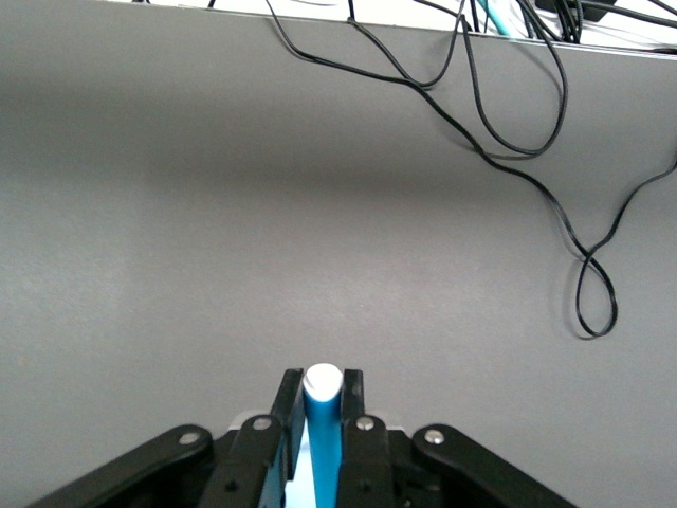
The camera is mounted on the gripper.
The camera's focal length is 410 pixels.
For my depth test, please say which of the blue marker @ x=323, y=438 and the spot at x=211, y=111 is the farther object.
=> The spot at x=211, y=111.
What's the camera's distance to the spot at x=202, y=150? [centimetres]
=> About 36.2 cm.
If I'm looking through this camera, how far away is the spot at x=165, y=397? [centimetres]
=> About 30.3 cm.
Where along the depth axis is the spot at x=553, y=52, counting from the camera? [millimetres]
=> About 438 mm.
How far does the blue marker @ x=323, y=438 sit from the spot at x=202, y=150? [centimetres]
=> About 29.4 cm.
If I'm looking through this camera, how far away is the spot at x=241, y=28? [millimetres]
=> About 405 mm.
